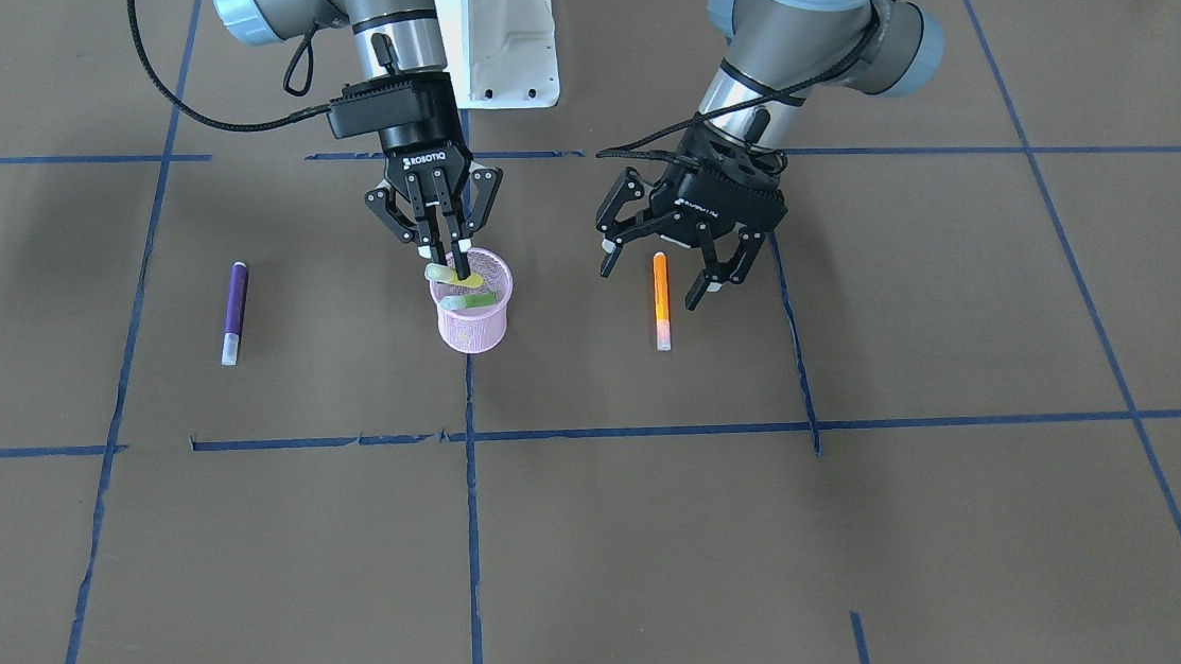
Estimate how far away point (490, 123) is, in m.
1.020
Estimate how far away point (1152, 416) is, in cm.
88.3
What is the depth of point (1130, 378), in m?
0.901
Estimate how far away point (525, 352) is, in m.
0.882
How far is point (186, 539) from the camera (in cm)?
77.7
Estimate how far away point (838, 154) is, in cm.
101.7
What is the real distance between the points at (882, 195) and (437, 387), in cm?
66.3
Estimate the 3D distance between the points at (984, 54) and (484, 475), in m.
1.000
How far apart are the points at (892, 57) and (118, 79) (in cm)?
97.1
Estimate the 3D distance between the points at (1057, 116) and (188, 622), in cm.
132.3
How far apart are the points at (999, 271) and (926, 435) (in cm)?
27.7
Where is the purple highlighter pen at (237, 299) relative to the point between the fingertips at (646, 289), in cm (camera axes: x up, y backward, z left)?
0.0, -16.0, 46.6
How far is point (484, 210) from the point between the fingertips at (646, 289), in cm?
18.0
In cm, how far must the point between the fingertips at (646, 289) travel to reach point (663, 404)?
18.9
